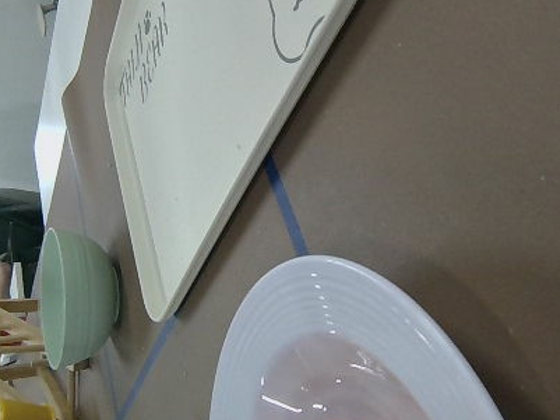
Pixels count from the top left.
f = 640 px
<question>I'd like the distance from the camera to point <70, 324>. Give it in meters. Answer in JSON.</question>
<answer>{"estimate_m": 0.570}</answer>
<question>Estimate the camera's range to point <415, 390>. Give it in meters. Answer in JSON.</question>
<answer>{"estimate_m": 0.194}</answer>
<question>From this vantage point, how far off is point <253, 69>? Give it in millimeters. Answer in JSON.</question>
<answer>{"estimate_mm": 357}</answer>
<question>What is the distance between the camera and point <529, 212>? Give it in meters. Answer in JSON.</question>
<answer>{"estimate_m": 0.194}</answer>
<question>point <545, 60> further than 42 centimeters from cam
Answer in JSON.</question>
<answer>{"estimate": false}</answer>
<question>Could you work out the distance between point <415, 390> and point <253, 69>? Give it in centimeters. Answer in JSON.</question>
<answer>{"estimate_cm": 21.7}</answer>
